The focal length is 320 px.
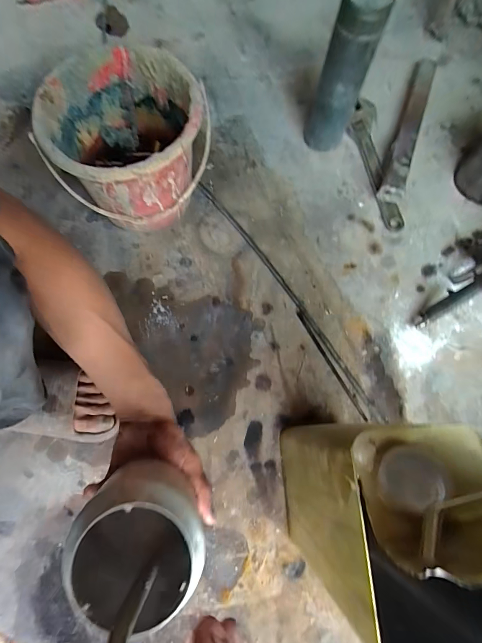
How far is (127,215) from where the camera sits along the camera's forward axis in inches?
20.22

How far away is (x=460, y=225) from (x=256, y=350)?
44.5cm

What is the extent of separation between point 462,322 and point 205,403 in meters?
0.449

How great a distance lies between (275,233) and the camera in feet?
1.958

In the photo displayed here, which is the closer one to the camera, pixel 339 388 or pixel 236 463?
pixel 236 463

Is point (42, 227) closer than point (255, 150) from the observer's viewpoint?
Yes

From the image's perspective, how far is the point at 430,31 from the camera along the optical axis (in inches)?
32.81

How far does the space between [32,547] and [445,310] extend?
713 mm

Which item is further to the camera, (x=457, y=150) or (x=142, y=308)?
(x=457, y=150)

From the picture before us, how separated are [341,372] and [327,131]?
445 millimetres

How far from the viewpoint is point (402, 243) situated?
0.613m

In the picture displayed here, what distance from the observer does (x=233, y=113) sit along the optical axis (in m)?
0.708

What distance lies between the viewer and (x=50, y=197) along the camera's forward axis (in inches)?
23.55

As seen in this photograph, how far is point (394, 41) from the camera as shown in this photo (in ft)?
2.638

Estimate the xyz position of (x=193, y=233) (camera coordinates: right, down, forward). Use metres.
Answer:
(-0.088, -0.153, 0.594)

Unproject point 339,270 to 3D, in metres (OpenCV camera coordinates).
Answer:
(0.171, -0.085, 0.591)

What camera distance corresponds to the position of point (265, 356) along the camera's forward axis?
52.5 cm

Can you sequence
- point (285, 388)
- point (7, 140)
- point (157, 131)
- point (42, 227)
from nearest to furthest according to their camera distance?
1. point (42, 227)
2. point (285, 388)
3. point (157, 131)
4. point (7, 140)

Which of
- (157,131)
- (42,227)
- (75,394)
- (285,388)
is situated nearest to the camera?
(42,227)

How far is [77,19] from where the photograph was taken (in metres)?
0.760

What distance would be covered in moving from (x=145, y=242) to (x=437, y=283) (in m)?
0.514

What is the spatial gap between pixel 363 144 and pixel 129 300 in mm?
546

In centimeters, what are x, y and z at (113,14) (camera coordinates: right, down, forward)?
(-28.1, -65.9, 75.2)
